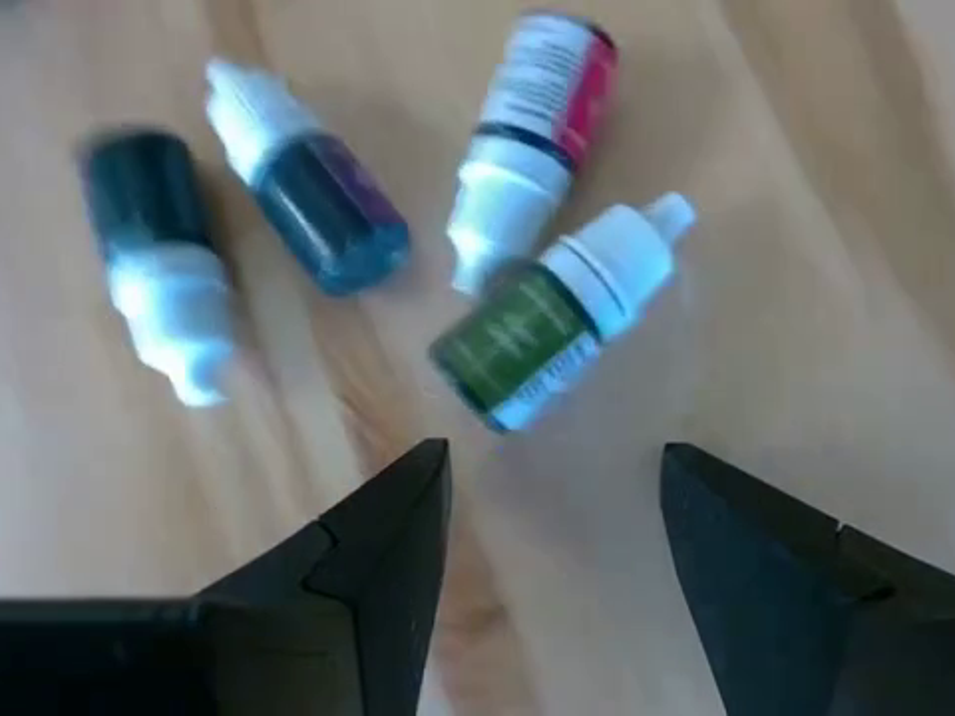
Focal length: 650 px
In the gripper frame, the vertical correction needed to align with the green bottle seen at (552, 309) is 29 mm up.
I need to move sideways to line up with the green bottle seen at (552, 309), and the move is 3 mm left.
